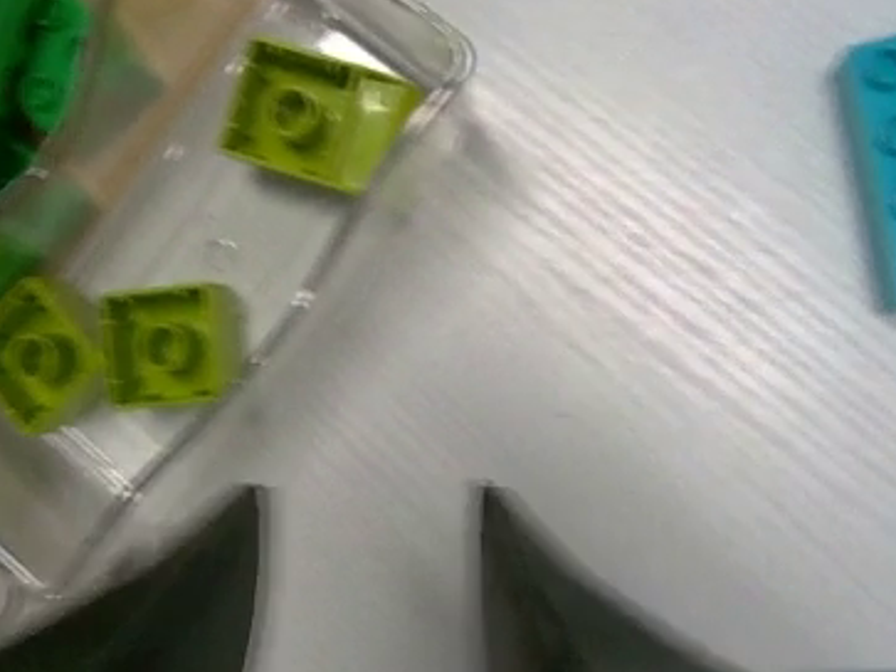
Which has fewer pixel columns between it and the image's right edge: the lime brick located at (28,352) or the green lego located at (171,339)?
The green lego

To bring the green lego located at (171,339) into the middle of the view after focusing on the lime brick located at (28,352), should I tell the operator to pan left or right?
Right

